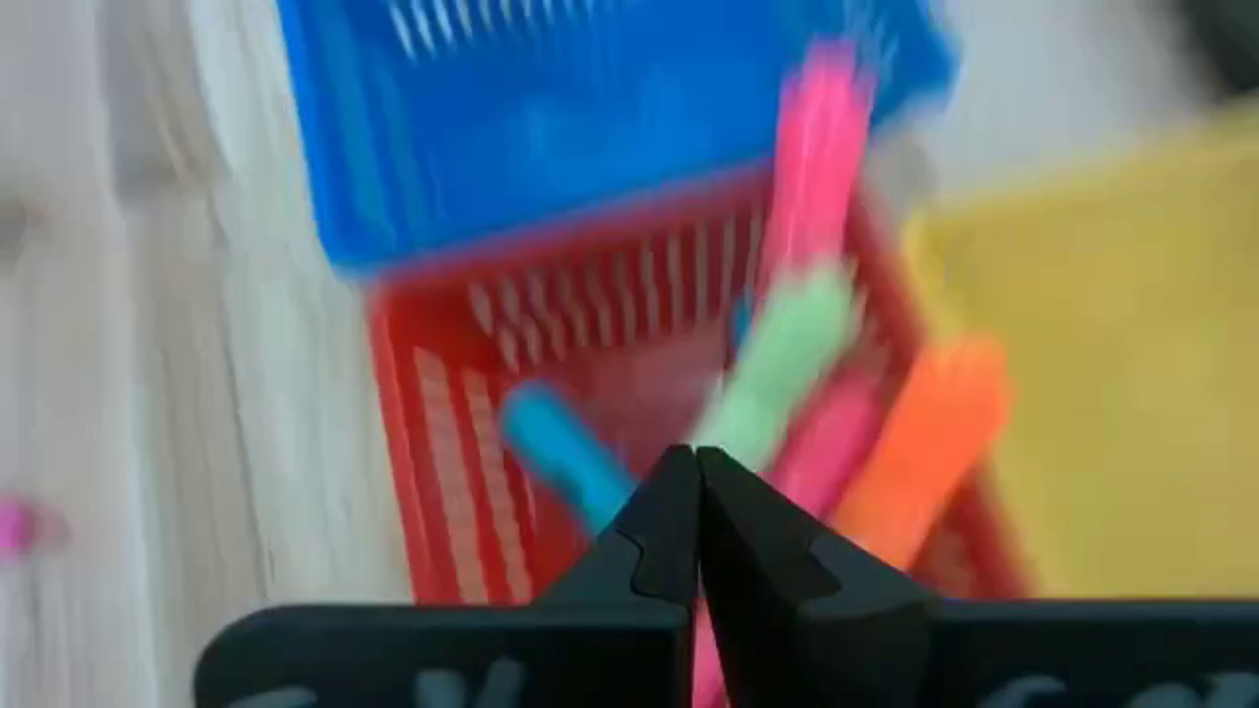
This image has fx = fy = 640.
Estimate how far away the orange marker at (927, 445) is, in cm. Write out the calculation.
True size ≈ 1.8 cm
Endpoints: (886, 423), (973, 469)
Apparent size = √((973 − 886)² + (469 − 423)²) = 98 px
Depth = focal length × true size / apparent size = 640 × 1.8 / 98 = 11.8 cm
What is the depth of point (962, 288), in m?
0.174
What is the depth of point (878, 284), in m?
0.135
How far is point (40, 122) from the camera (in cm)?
22.6
